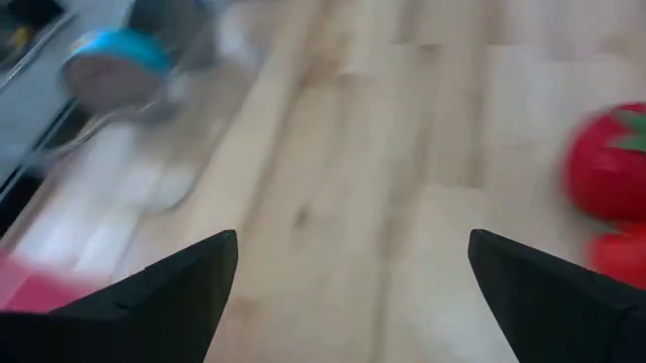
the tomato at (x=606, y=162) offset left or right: 14 cm to the right.
